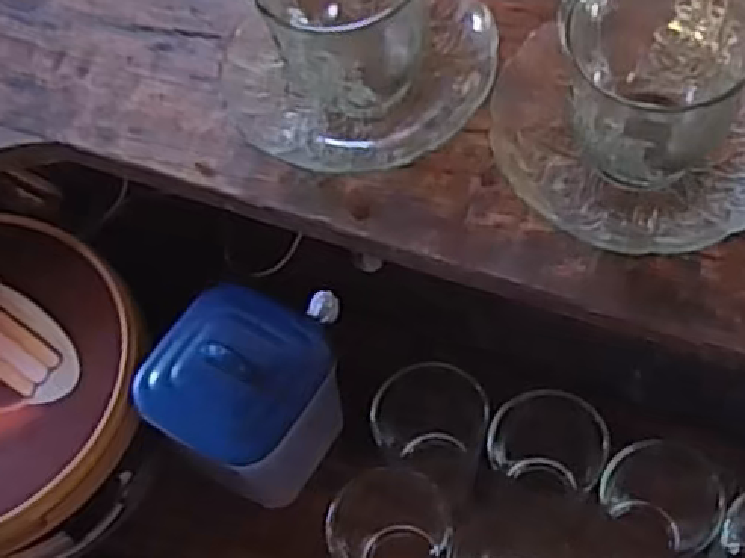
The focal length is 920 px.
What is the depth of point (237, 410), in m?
0.458
